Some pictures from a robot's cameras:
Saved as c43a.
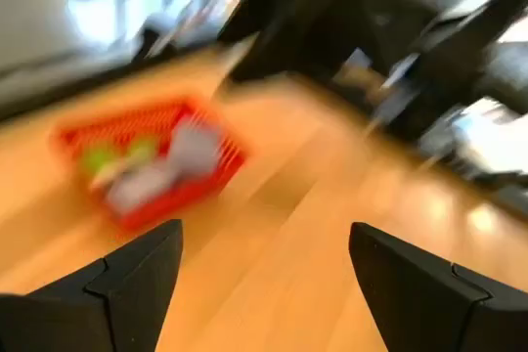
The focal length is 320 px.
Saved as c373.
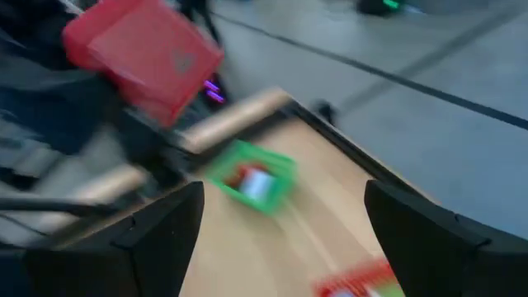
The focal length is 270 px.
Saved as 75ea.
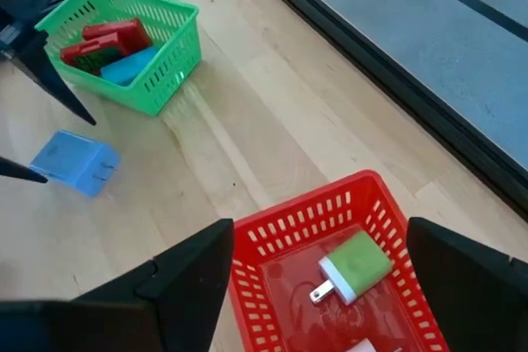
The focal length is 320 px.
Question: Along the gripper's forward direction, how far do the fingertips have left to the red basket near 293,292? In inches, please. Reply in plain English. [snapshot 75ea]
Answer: Roughly 3.8 in ahead of the tips.

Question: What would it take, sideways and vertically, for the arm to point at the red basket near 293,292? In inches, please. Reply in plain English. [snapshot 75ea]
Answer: 0.4 in left and 4.2 in down in the end effector's frame.

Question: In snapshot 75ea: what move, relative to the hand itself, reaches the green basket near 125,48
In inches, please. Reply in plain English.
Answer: Go 7.6 in left, 2.5 in up and 10.9 in forward.

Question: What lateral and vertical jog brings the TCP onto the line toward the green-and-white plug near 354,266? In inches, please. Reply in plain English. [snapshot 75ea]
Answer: Go 1.1 in right and 2.8 in down.

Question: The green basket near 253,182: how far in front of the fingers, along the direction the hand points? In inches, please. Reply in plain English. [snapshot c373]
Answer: Roughly 14.6 in.

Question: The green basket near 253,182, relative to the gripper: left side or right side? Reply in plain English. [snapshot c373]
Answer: Left, no doubt.

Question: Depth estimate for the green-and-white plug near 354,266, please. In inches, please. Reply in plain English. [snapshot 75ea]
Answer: Looks like 8.2 in.

